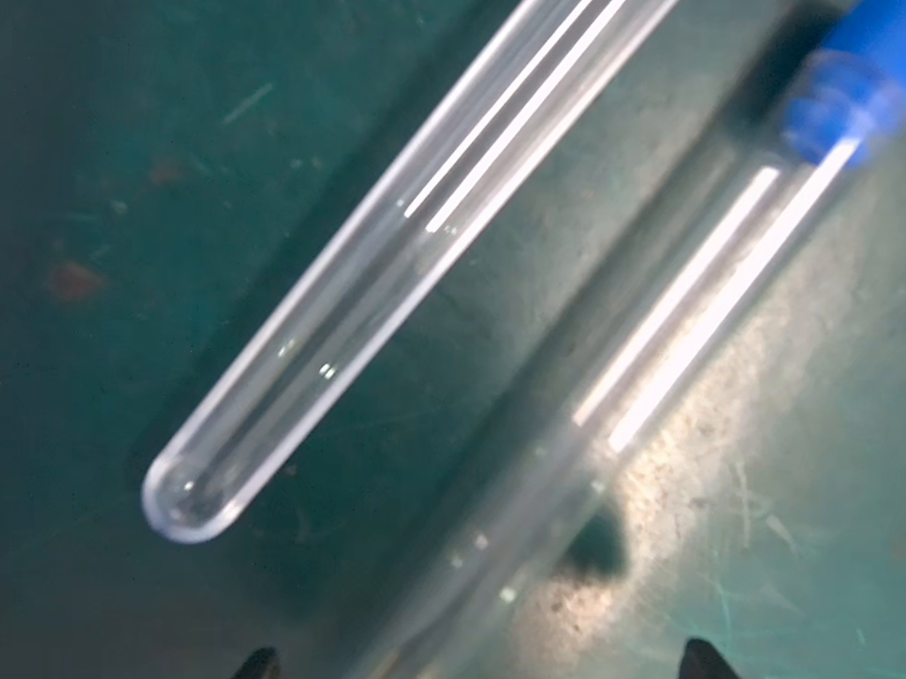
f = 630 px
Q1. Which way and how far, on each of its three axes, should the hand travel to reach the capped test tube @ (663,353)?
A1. right 2.9cm, up 3.2cm, forward 2.3cm

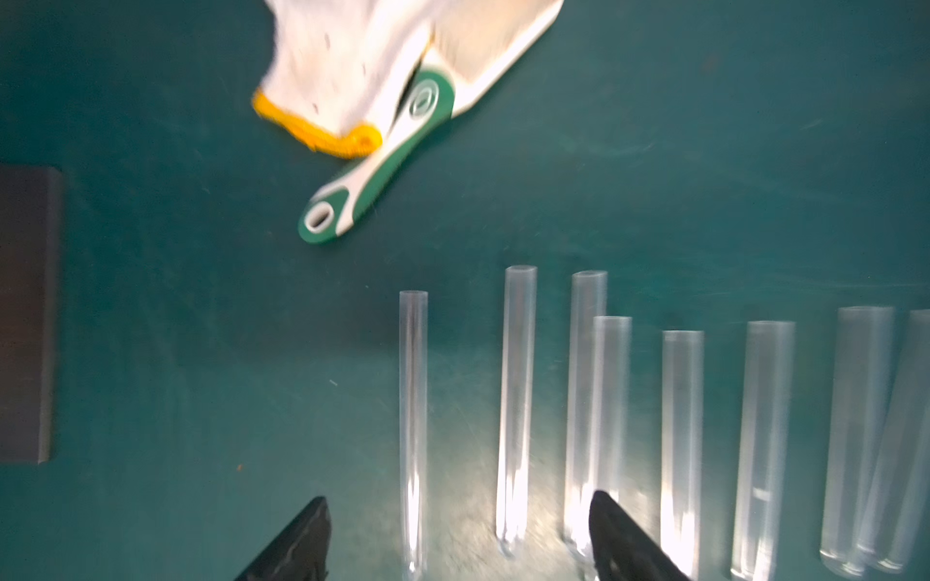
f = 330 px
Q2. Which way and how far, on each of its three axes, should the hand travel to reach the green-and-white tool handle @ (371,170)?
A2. left 4.4cm, up 7.1cm, forward 11.0cm

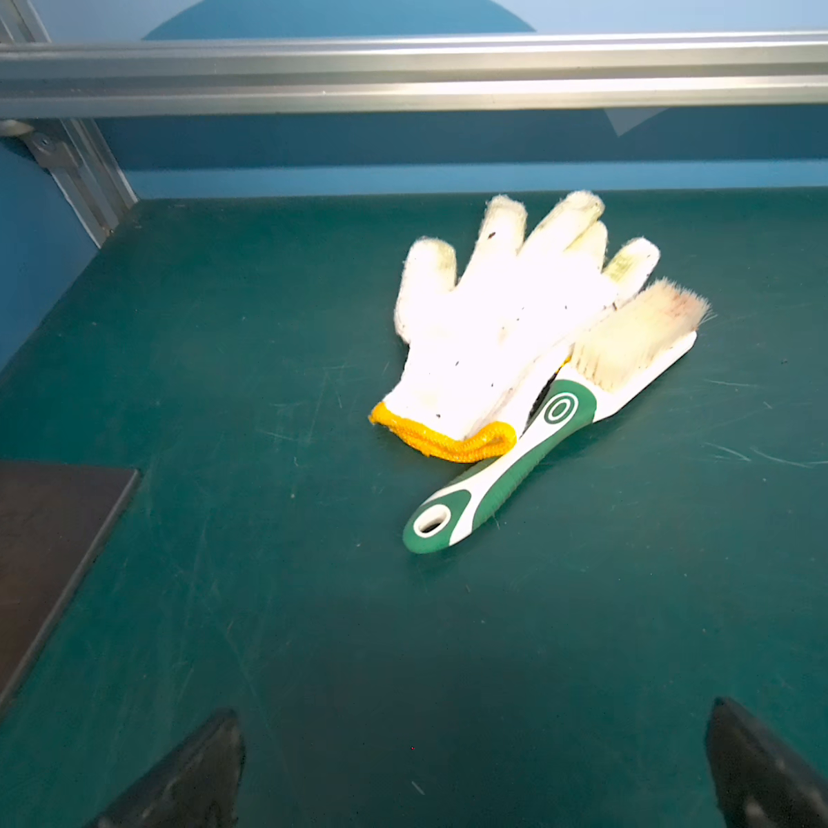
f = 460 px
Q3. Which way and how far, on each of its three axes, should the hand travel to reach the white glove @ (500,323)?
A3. right 1.3cm, up 3.1cm, forward 16.4cm

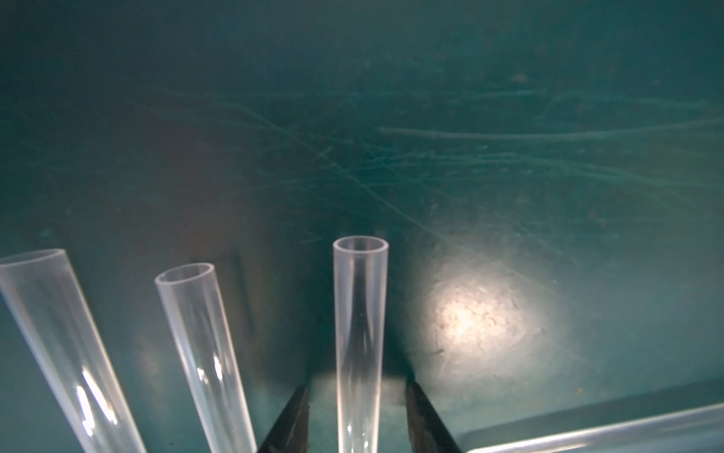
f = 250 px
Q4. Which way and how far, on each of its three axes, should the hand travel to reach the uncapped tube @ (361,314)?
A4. right 0.1cm, up 3.3cm, back 0.2cm

